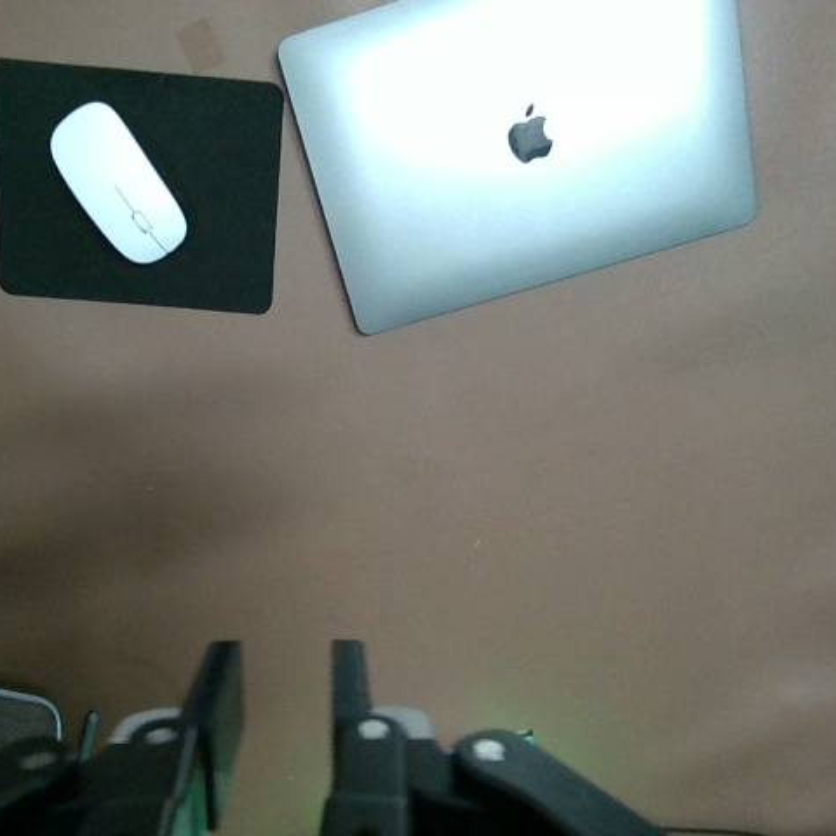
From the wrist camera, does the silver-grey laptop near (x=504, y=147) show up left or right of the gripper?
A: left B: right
B
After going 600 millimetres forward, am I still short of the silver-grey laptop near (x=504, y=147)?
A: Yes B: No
B
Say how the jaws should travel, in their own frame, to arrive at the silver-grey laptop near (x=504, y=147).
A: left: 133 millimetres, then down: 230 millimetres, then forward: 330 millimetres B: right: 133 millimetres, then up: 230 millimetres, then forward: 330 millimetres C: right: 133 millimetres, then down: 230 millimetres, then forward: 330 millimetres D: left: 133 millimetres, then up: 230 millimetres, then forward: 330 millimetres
B
